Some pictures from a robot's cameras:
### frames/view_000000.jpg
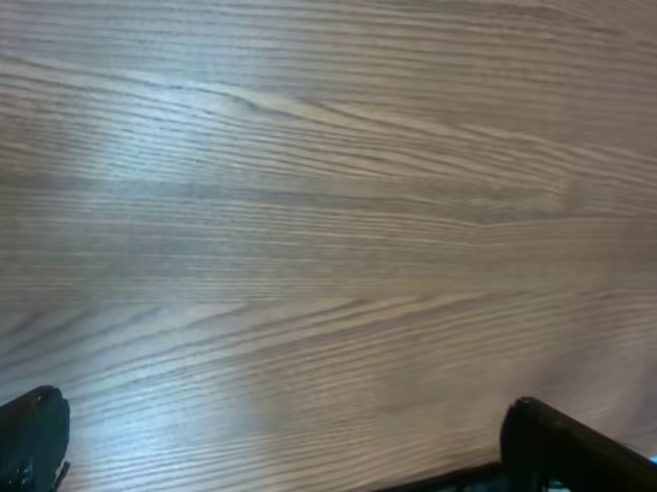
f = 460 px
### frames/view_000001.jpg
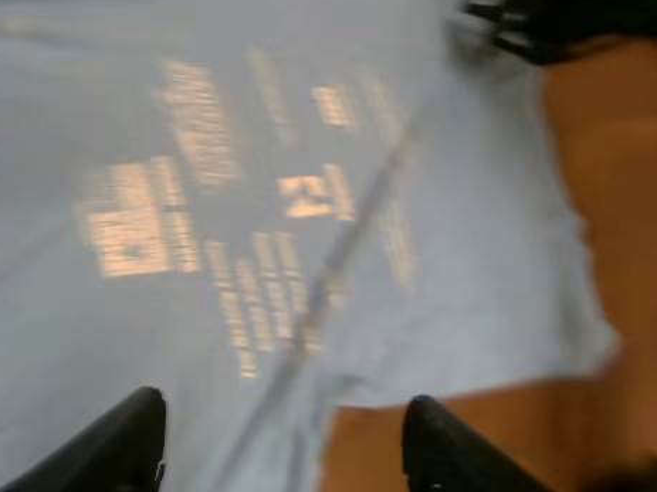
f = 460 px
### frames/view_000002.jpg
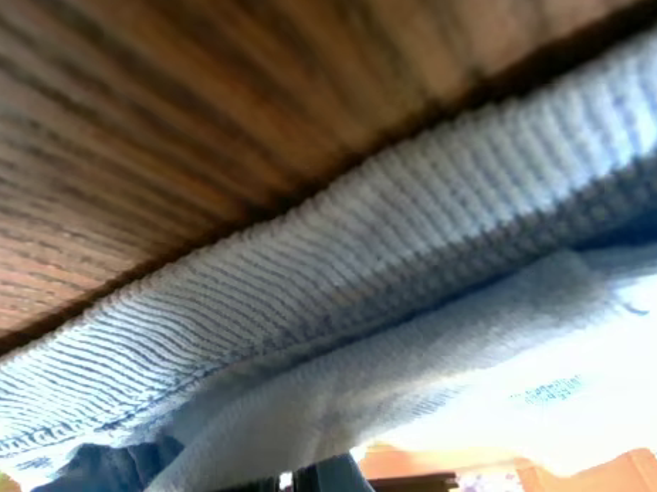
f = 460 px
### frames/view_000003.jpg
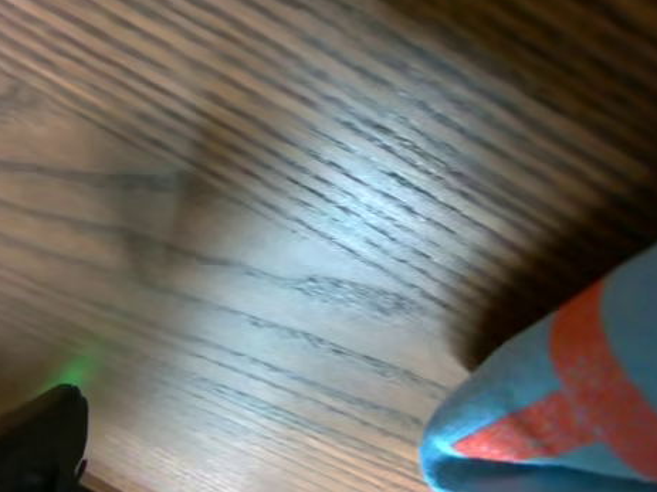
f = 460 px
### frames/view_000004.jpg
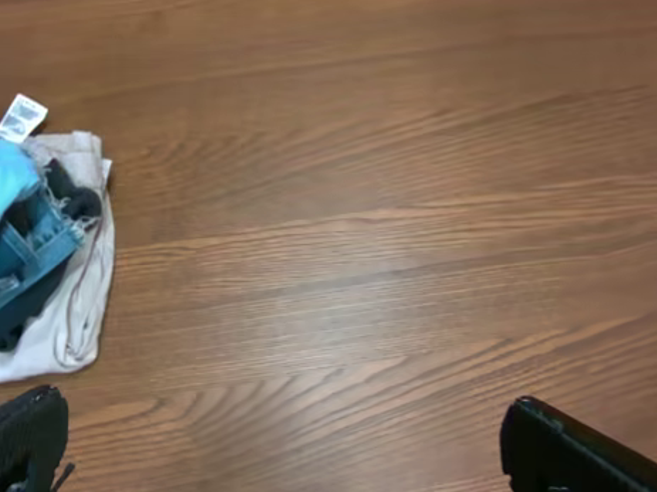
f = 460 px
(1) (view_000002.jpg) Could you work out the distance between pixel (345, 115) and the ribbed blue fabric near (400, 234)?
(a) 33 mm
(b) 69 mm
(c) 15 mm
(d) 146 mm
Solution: c
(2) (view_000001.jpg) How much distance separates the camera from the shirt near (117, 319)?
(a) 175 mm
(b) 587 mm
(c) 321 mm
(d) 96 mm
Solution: c
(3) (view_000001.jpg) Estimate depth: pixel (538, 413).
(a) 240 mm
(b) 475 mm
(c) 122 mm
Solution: b
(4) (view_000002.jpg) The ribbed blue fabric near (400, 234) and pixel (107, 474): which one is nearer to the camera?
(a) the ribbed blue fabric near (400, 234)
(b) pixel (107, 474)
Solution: a
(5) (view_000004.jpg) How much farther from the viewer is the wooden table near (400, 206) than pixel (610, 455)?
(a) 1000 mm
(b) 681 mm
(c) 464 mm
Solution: c
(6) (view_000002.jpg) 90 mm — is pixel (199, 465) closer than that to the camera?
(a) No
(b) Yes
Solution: b
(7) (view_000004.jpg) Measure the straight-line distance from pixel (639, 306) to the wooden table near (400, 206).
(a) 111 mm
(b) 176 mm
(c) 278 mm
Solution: c
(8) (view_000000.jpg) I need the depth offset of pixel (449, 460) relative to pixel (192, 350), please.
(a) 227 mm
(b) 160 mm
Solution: b
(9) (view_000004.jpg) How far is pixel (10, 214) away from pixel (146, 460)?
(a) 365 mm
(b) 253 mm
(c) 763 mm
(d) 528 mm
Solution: b
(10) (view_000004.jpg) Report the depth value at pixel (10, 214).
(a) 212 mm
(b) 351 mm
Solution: b
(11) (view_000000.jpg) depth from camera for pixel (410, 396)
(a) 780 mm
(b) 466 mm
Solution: b
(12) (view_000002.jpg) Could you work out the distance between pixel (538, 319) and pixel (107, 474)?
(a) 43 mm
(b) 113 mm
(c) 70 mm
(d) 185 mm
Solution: c
